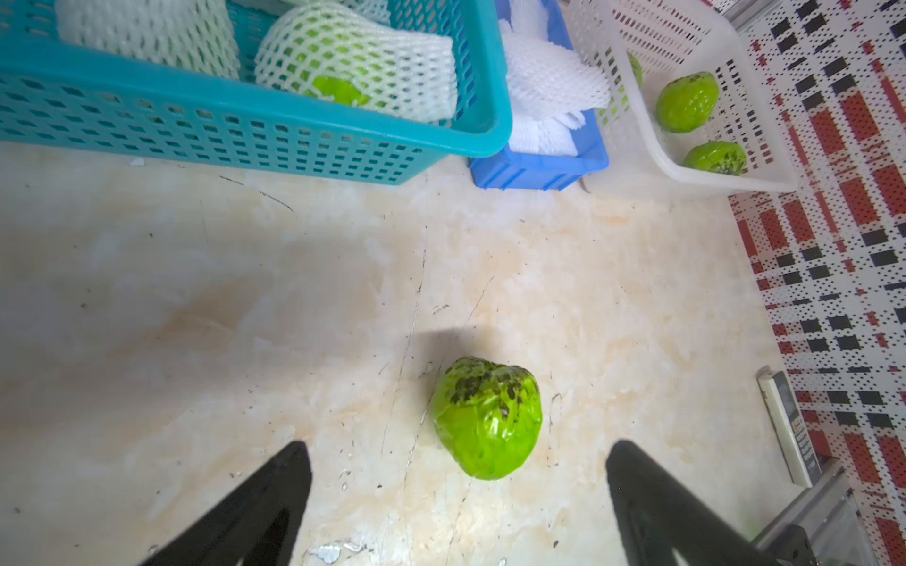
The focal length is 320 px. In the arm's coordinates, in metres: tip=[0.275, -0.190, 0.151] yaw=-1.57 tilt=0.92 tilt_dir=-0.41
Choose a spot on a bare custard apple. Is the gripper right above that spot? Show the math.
Bare custard apple: at (488, 415)
Going straight down, the gripper lands at: (362, 429)
Gap right in the image ~ 0.055 m
Gap up in the image ~ 0.008 m
Image right, in the arm's axes = (cos(yaw), sin(yaw)) = (cos(-1.57), sin(-1.57)) = (0.001, -1.000)
Image up, in the arm's axes = (-sin(yaw), cos(yaw)) = (1.000, 0.001)
Move = gap right * image right + gap up * image up = 0.055 * (0.001, -1.000) + 0.008 * (1.000, 0.001) = (0.008, -0.055) m
New position = tip + move = (0.275, -0.190) + (0.008, -0.055) = (0.283, -0.245) m
Distance to move = sqrt(0.008**2 + (-0.055)**2) = 0.056 m
Lined up (within 0.02 m)? 0.056 >= 0.02, so no
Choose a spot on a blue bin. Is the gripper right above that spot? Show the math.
Blue bin: at (540, 169)
Going straight down, the gripper lands at: (362, 429)
Gap right in the image ~ 0.118 m
Gap up in the image ~ 0.190 m
Image right, in the arm's axes = (cos(yaw), sin(yaw)) = (cos(-1.57), sin(-1.57)) = (0.001, -1.000)
Image up, in the arm's axes = (-sin(yaw), cos(yaw)) = (1.000, 0.001)
Move = gap right * image right + gap up * image up = 0.118 * (0.001, -1.000) + 0.190 * (1.000, 0.001) = (0.190, -0.118) m
New position = tip + move = (0.275, -0.190) + (0.190, -0.118) = (0.465, -0.308) m
Distance to move = sqrt(0.190**2 + (-0.118)**2) = 0.224 m
Lined up (within 0.02 m)? 0.224 >= 0.02, so no
